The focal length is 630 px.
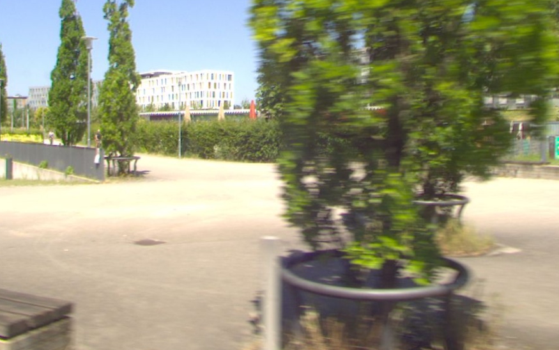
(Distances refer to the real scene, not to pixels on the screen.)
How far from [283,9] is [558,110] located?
5.47 ft

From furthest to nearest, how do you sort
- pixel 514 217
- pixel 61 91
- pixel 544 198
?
pixel 61 91, pixel 544 198, pixel 514 217

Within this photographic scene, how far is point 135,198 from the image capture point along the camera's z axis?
48.3 feet

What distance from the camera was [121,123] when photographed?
20080mm

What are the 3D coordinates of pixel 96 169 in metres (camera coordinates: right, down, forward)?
(-5.42, -0.16, 18.36)

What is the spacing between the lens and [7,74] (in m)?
42.7

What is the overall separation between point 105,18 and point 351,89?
1778cm

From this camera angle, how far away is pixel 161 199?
14567 millimetres

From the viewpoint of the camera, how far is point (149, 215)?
39.8 ft

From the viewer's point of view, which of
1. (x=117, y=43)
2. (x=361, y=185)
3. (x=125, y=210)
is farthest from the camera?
(x=117, y=43)

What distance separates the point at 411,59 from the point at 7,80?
4377cm

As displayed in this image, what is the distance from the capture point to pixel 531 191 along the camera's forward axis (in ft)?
49.7

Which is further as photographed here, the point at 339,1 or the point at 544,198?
the point at 544,198

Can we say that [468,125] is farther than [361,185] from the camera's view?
Yes

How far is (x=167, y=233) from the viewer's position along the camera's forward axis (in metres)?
10.4

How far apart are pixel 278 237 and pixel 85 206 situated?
5402mm

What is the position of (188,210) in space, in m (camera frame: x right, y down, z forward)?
(-1.84, 0.69, 12.69)

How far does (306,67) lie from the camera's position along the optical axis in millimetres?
4082

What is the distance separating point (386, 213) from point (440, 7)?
112 centimetres

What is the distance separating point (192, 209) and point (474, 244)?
20.9 feet

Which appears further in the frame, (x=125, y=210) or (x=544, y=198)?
(x=544, y=198)

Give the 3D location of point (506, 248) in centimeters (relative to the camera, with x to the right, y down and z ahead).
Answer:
(309, 95, 879)

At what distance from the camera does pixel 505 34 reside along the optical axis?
2.87 meters
